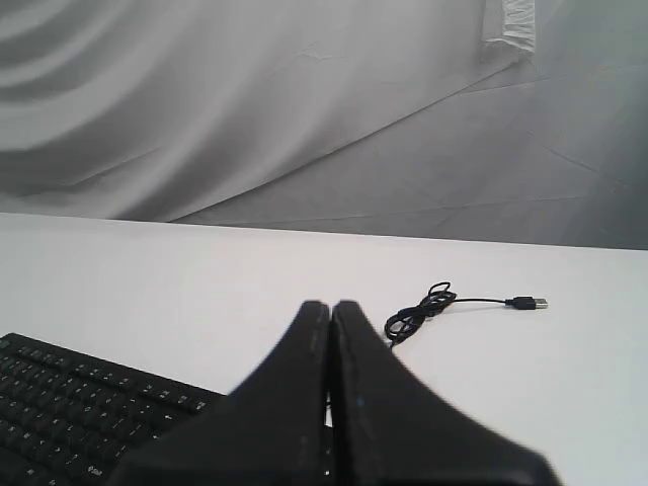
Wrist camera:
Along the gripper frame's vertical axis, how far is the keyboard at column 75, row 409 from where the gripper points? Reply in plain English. Approximately 8.2in down.
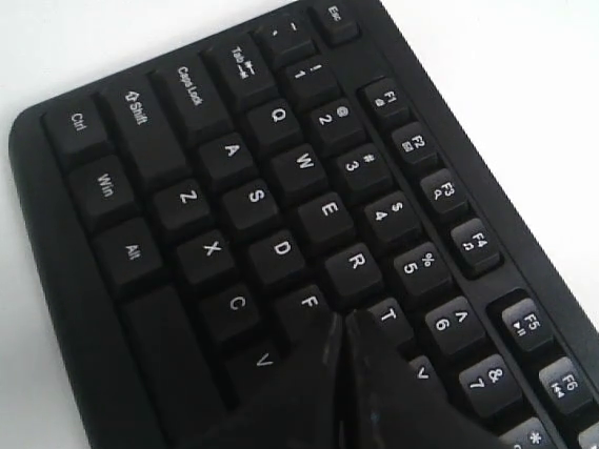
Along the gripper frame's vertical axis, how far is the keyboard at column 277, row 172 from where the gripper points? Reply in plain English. Approximately 1.3in up.
